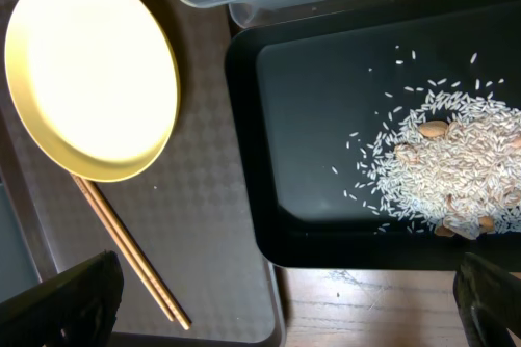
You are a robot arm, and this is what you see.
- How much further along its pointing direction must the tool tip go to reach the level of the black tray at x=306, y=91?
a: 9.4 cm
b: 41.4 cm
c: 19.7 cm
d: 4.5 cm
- c
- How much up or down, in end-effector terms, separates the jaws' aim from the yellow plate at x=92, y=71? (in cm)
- 1.5 cm up
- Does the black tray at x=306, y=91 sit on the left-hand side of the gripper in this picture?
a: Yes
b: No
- b
